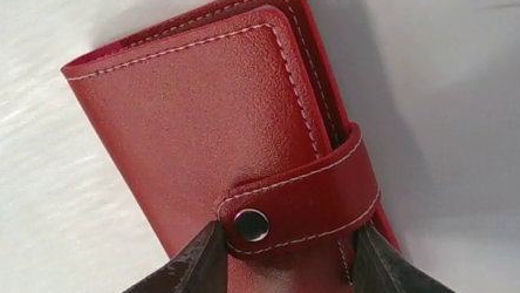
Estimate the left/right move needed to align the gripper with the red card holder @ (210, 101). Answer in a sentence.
With respect to the gripper tips, the lateral displacement of the red card holder is 2.0 cm left.
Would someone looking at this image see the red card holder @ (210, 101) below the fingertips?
No.
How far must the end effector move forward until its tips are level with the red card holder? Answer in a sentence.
The approach-axis offset between the TCP and the red card holder is 1.4 cm.
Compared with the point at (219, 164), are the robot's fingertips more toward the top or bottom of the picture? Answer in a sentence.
The robot's fingertips are nearer the bottom of the picture than the point at (219, 164).
